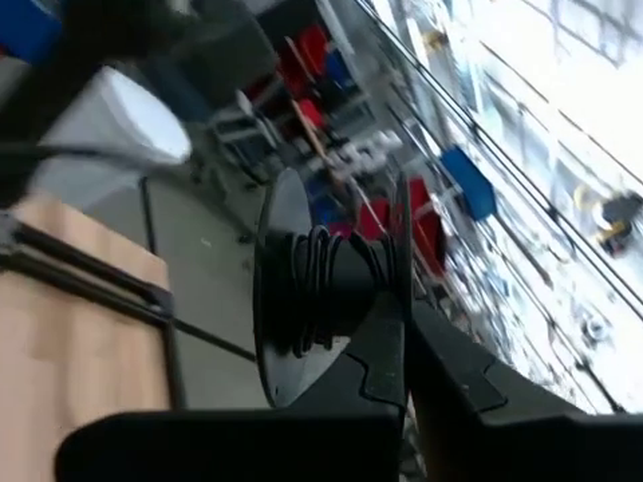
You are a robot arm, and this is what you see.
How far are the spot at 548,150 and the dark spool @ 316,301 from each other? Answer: Measured point to point, the spot at 548,150 and the dark spool @ 316,301 are 473.7 cm apart.
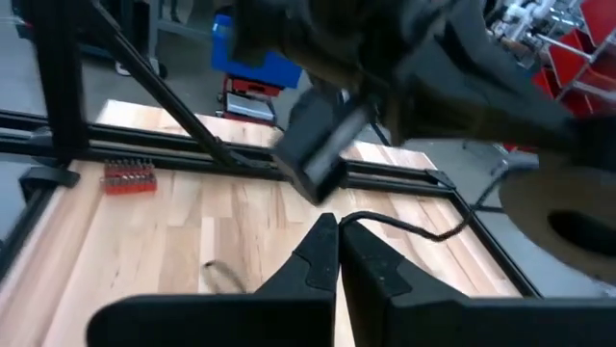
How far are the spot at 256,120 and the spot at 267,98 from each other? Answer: Measured point to point, the spot at 256,120 and the spot at 267,98 are 21.0 cm apart.
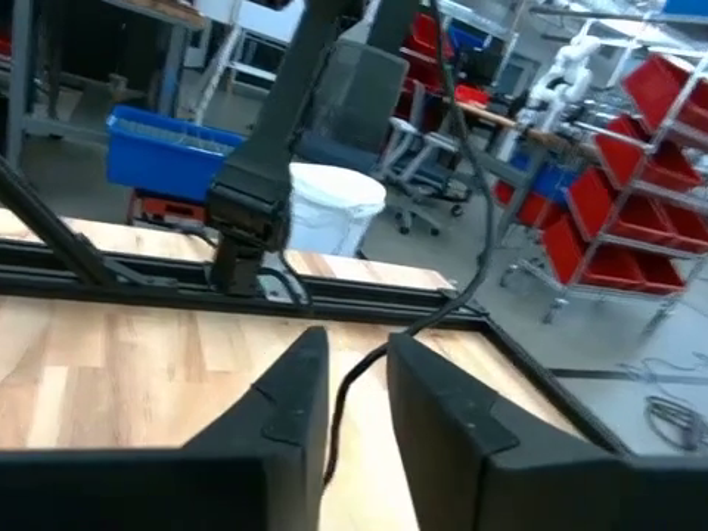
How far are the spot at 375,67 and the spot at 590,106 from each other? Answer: Measured point to point, the spot at 375,67 and the spot at 590,106 are 139.0 cm apart.
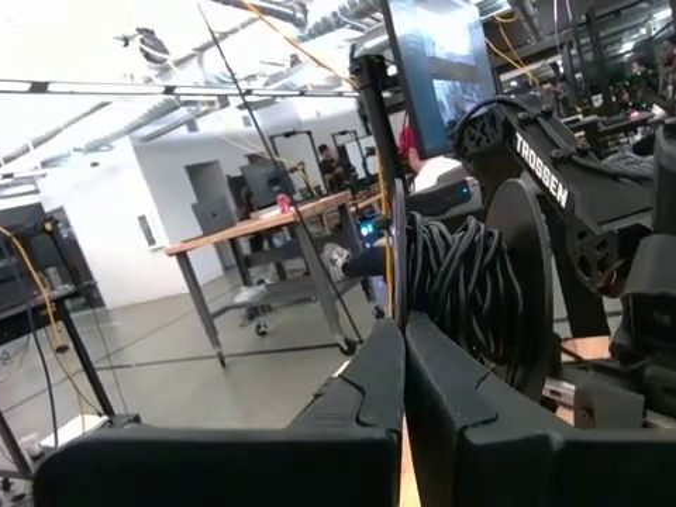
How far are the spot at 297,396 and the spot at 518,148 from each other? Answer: Measured point to point, the spot at 297,396 and the spot at 518,148 are 235.1 cm apart.
